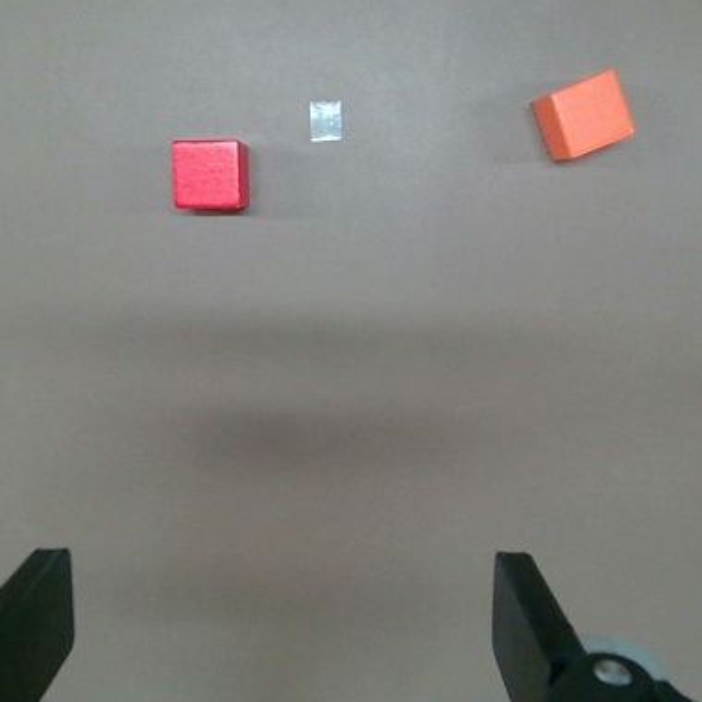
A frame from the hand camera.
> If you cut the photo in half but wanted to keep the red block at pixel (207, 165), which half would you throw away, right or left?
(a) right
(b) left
a
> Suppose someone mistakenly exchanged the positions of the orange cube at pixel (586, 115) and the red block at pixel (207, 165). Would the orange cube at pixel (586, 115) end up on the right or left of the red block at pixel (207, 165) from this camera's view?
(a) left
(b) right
a
